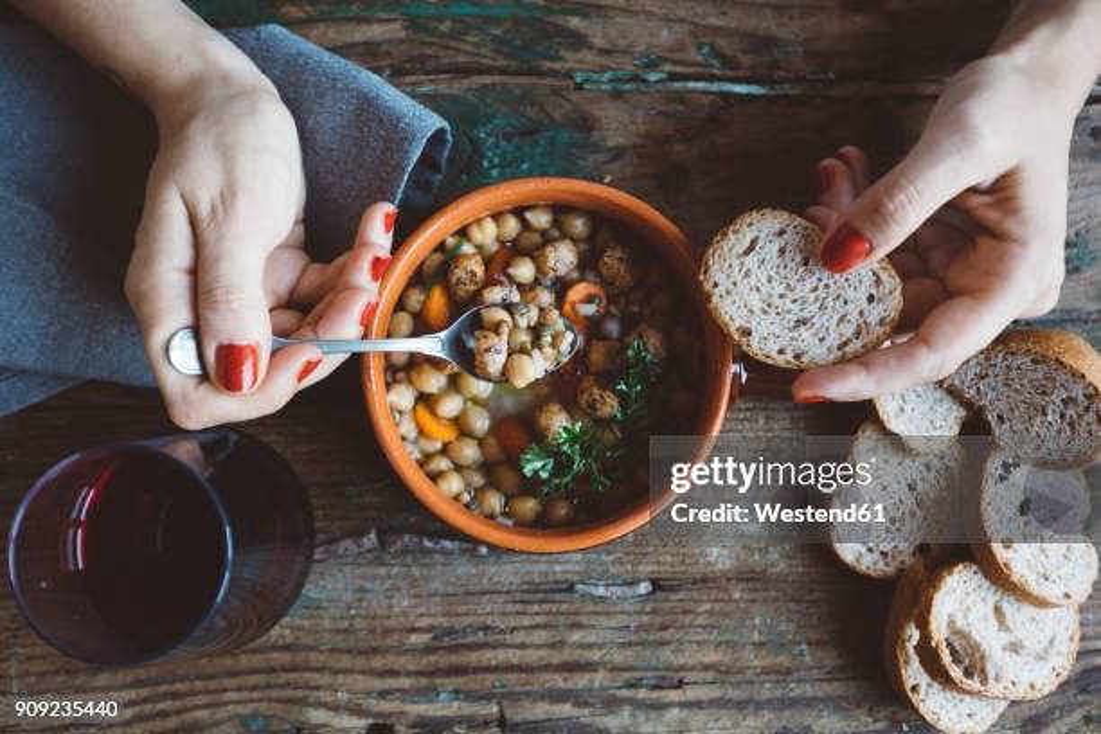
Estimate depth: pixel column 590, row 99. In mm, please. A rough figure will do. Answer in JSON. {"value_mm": 556}
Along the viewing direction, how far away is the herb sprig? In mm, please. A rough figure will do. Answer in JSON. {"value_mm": 526}
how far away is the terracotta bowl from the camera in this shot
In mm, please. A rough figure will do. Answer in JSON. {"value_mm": 520}
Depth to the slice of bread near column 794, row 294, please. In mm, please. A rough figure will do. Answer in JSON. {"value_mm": 516}
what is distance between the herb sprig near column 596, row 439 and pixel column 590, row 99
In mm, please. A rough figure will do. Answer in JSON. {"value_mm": 151}
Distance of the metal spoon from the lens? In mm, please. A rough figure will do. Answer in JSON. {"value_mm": 503}
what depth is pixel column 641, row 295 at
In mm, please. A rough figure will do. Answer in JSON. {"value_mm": 535}
